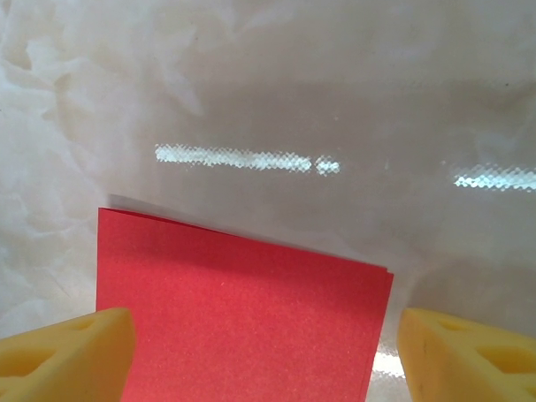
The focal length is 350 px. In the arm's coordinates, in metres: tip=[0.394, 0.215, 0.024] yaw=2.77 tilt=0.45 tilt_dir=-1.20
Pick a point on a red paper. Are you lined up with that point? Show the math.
Red paper: pixel (245, 320)
Where the gripper would land: (281, 303)
Gap right in the picture: about -0.011 m
Gap up in the picture: about -0.007 m
Picture right, in the arm's axes = (cos(yaw), sin(yaw)) = (cos(2.77), sin(2.77)) = (-0.932, 0.363)
Picture up, in the arm's axes = (-sin(yaw), cos(yaw)) = (-0.363, -0.932)
Move = gap right * picture right + gap up * picture up = -0.011 * (-0.932, 0.363) + (-0.007) * (-0.363, -0.932) = (0.013, 0.003) m
New position = tip + move = (0.394, 0.215) + (0.013, 0.003) = (0.407, 0.218) m
Length of the move = sqrt(0.013^2 + 0.003^2) = 0.013 m
Lined up (within 0.02 m)? 0.013 < 0.02, so yes
